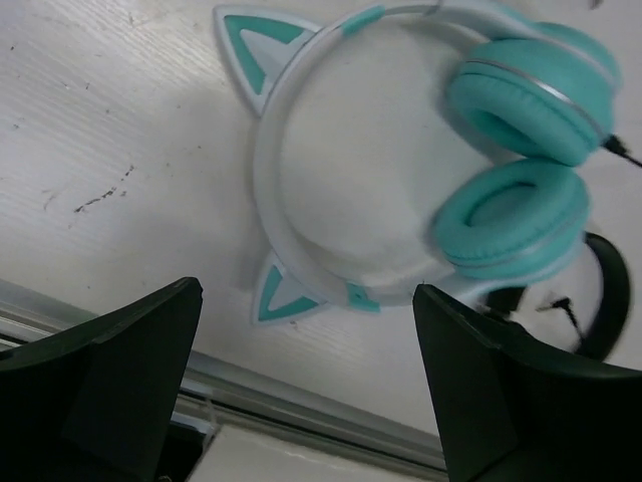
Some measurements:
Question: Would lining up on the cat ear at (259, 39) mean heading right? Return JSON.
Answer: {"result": false}

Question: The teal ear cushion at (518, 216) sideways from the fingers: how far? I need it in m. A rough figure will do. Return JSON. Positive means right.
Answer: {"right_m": 0.11}

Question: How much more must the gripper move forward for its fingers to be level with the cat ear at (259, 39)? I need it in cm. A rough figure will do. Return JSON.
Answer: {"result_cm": 11}

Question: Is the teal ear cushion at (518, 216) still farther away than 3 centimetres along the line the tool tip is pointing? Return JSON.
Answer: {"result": true}

